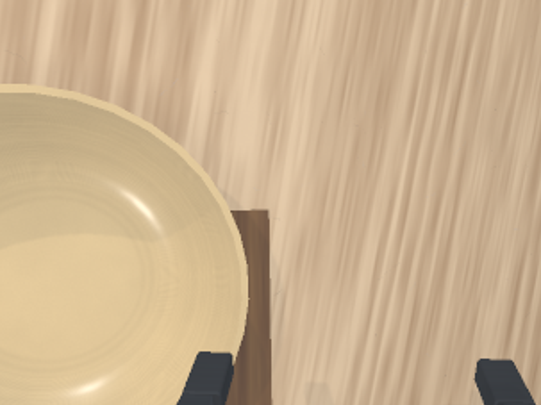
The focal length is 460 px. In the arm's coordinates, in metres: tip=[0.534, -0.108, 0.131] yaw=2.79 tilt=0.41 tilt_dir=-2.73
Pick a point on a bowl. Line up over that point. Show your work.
Bowl: pixel (31, 295)
Spot straight below the gripper: (281, 274)
Offset right in the picture ~ -0.115 m
Offset up in the picture ~ -0.002 m
Picture right, in the arm's axes = (cos(yaw), sin(yaw)) = (cos(2.79), sin(2.79)) = (-0.939, 0.344)
Picture up, in the arm's axes = (-sin(yaw), cos(yaw)) = (-0.344, -0.939)
Move = offset right * picture right + offset up * picture up = -0.115 * (-0.939, 0.344) + (-0.002) * (-0.344, -0.939) = (0.109, -0.038) m
Goal = tip + move = (0.534, -0.108) + (0.109, -0.038) = (0.643, -0.146) m
Distance to move = sqrt(0.109**2 + (-0.038)**2) = 0.115 m
Already lined up (within 0.02 m)? 0.115 >= 0.02, so no
